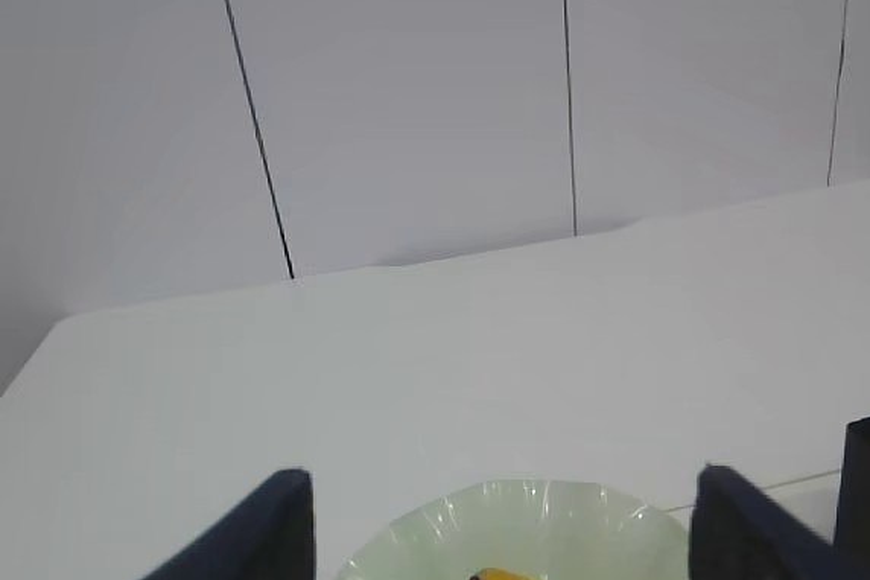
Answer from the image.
### In the wrist camera image, what side-to-side and up-down translation aligns the tool tip with the green plate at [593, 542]?
[A] right: 5.9 cm, then up: 21.1 cm [B] left: 5.9 cm, then down: 21.1 cm [C] left: 5.9 cm, then up: 21.1 cm [D] right: 5.9 cm, then down: 21.1 cm
D

### How much approach distance remains between the fingertips and the green plate?
[A] 27.1 cm [B] 63.6 cm [C] 41.5 cm
A

